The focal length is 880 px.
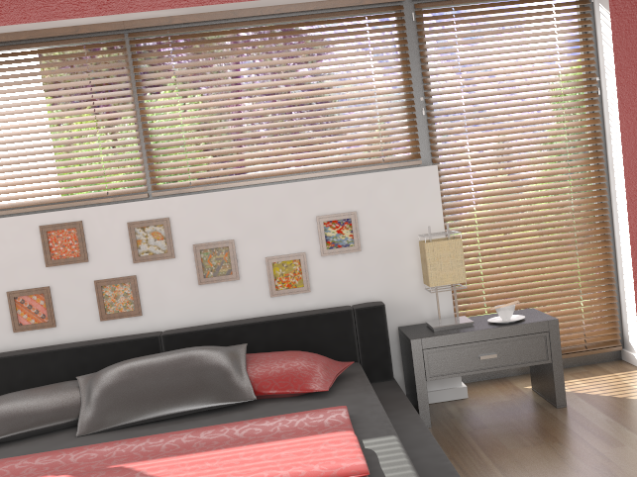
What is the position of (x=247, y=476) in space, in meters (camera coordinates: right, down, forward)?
(-0.21, 0.69, 2.52)

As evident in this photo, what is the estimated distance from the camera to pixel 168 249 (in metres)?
4.33

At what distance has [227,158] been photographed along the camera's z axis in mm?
4603

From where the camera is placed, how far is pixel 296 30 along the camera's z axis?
15.1 ft

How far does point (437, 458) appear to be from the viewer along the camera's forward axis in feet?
9.74

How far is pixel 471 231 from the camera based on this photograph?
4.68 metres

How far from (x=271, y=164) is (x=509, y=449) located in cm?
196

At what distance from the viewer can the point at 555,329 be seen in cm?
400

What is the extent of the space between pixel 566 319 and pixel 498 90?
1297mm

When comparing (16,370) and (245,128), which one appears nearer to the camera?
(16,370)

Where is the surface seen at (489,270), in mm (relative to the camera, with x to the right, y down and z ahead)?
(930, 174, 4718)

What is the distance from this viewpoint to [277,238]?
4.36m

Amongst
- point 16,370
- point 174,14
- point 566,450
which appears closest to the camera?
point 566,450

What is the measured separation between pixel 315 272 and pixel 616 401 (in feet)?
5.17

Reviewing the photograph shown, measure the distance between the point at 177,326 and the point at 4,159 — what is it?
1251mm

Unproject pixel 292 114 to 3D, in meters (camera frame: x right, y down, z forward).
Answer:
(-0.13, -0.64, 4.63)

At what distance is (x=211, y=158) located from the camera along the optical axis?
4.61m

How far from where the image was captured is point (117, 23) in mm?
4523

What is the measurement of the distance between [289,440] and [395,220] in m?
1.79

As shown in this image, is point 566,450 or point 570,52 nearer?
point 566,450

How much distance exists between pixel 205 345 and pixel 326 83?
1501 mm

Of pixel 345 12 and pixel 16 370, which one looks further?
pixel 345 12

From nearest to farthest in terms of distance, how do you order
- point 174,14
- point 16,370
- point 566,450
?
1. point 566,450
2. point 16,370
3. point 174,14
